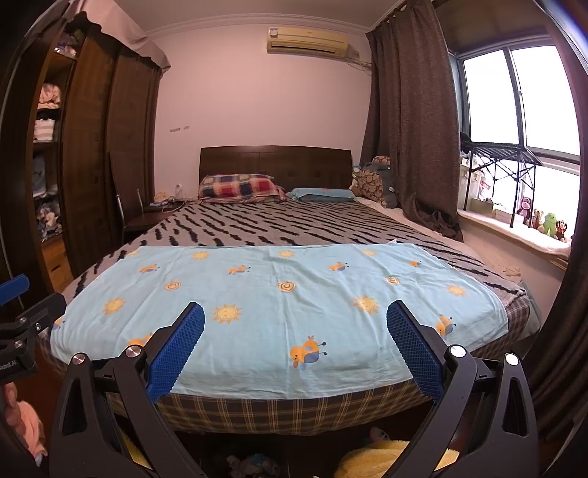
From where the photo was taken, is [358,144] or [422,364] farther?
[358,144]

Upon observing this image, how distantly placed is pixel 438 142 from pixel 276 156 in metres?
1.427

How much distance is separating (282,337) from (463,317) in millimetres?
398

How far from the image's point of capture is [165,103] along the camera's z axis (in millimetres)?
1743

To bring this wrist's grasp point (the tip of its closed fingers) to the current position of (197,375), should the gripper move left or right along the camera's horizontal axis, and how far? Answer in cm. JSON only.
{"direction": "left", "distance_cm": 15.0}

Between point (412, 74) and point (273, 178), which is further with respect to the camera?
point (273, 178)

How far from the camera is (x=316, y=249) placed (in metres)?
0.780

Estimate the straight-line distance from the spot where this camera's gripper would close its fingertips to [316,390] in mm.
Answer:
253

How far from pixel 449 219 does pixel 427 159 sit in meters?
0.415

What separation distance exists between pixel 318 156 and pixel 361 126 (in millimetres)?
593

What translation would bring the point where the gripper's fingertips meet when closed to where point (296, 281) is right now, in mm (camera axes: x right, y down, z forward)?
(7, 60, 426)

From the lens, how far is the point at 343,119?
203.2cm

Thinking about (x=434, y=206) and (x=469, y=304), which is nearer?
(x=469, y=304)

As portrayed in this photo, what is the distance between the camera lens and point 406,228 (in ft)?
3.766

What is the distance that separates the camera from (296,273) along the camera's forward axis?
59.7 cm

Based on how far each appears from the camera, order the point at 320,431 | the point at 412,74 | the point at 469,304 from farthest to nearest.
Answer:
the point at 412,74, the point at 469,304, the point at 320,431

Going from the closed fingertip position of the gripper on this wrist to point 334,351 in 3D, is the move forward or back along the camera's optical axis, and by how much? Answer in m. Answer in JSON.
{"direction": "forward", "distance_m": 0.204}

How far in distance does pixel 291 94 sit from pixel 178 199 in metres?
1.505

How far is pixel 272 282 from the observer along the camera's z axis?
1.818ft

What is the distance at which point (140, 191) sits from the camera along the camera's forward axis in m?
1.758

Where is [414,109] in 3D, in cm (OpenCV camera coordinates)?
(87.2, -95.2, 125.4)

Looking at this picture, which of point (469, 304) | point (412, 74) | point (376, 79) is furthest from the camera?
point (376, 79)

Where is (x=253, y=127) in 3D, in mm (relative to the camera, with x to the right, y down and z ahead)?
(-383, -1111, 1967)

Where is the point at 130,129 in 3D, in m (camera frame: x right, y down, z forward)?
(-1.436, -0.992, 1.428)

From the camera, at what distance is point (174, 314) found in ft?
1.308

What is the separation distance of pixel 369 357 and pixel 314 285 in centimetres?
24.2

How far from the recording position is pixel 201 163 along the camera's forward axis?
1.950m
